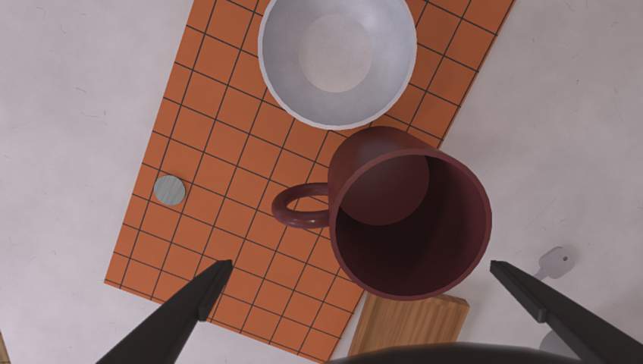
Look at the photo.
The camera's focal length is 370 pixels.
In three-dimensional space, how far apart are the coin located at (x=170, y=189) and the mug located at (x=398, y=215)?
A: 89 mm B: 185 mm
B: 185 mm
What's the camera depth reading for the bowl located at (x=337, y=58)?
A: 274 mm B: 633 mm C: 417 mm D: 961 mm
A: 274 mm
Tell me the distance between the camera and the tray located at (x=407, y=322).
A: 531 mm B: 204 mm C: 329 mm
C: 329 mm
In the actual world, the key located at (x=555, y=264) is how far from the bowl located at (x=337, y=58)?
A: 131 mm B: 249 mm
B: 249 mm
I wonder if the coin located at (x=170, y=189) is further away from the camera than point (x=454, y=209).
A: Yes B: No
A: Yes
